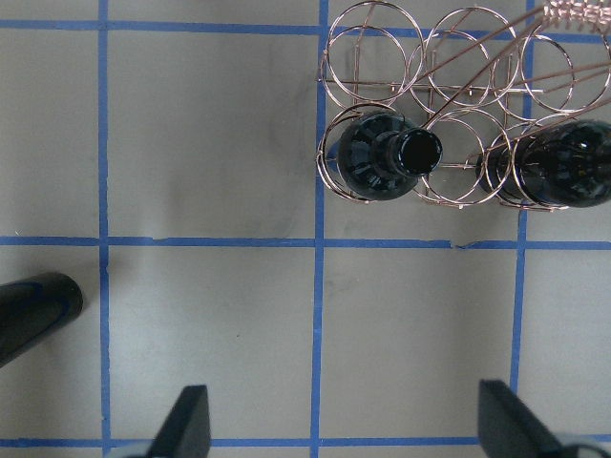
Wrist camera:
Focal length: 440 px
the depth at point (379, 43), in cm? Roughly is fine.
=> 50 cm
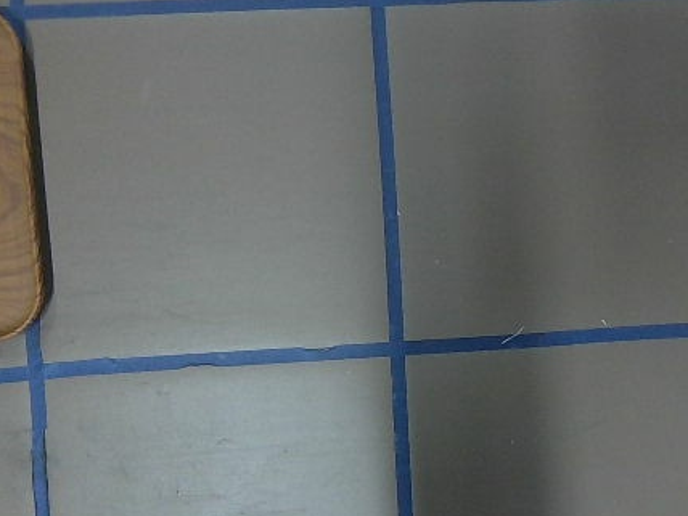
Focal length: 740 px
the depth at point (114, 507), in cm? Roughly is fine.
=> 51 cm
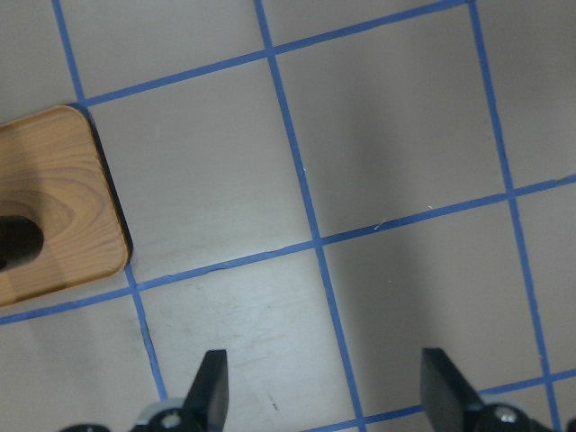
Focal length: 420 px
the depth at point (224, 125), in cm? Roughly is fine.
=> 51 cm
